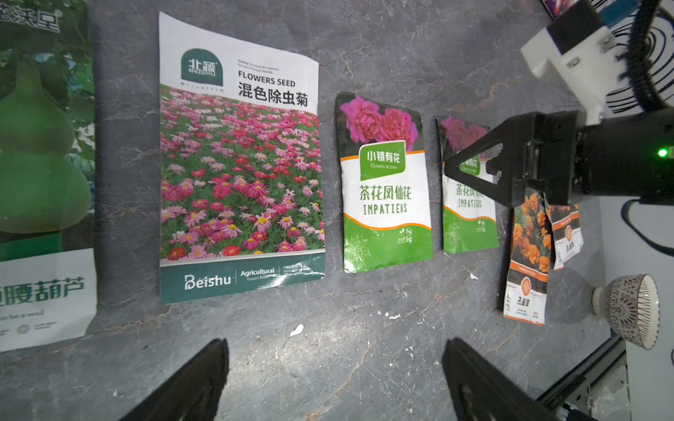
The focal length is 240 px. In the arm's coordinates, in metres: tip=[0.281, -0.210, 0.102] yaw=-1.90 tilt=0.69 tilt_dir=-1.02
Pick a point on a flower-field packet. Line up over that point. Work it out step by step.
Flower-field packet: at (240, 164)
Where the gripper would land: (276, 289)
Offset right in the picture ≈ -0.026 m
Offset up in the picture ≈ 0.086 m
Picture right, in the arm's axes = (cos(yaw), sin(yaw)) = (cos(-1.90), sin(-1.90)) = (-0.323, -0.946)
Picture up, in the arm's axes = (-sin(yaw), cos(yaw)) = (0.946, -0.323)
Move = offset right × picture right + offset up × picture up = -0.026 × (-0.323, -0.946) + 0.086 × (0.946, -0.323) = (0.090, -0.003) m
Target = tip + move = (0.281, -0.210) + (0.090, -0.003) = (0.371, -0.213) m
Distance to move = √(0.090² + (-0.003)²) = 0.090 m
Lined up before the move (within 0.02 m)? 0.090 ≥ 0.02, so no
